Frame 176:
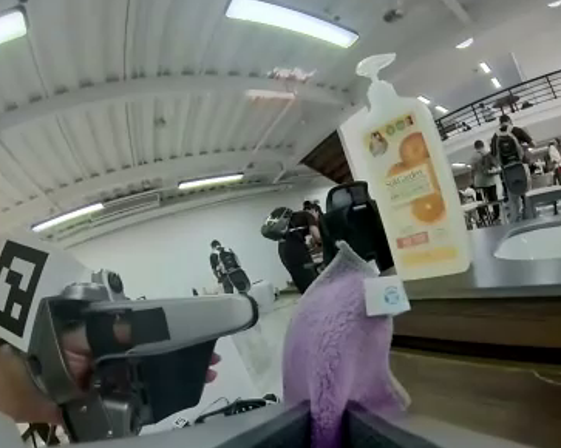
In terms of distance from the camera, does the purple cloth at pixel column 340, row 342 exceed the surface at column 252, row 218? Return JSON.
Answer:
{"answer": false}
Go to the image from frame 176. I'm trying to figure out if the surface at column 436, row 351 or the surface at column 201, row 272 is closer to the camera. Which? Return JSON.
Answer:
{"answer": "surface at column 436, row 351"}
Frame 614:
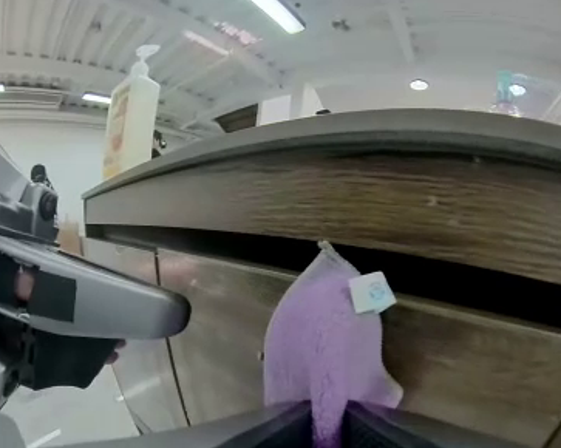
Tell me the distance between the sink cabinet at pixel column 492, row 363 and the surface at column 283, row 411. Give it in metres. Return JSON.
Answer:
{"answer_m": 0.10}
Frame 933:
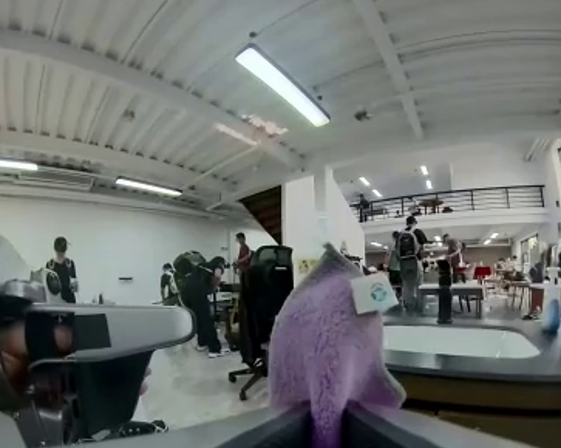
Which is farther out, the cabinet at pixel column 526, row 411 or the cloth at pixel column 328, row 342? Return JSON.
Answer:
{"answer": "cabinet"}
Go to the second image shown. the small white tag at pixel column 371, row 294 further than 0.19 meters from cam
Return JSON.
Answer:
{"answer": false}
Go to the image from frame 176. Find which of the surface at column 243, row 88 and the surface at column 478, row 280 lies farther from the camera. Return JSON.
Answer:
{"answer": "surface at column 243, row 88"}
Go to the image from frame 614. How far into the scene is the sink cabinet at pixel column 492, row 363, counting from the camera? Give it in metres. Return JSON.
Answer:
{"answer_m": 0.07}
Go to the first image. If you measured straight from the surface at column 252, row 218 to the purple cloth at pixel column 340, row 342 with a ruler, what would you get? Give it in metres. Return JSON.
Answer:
{"answer_m": 5.37}
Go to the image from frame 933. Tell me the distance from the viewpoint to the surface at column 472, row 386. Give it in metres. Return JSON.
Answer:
{"answer_m": 0.23}
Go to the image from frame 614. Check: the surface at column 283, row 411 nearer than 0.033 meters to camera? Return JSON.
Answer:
{"answer": false}
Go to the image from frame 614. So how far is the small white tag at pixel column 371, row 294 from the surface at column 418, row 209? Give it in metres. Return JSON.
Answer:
{"answer_m": 0.05}
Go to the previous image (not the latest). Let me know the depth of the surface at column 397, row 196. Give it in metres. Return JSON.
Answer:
{"answer_m": 0.10}
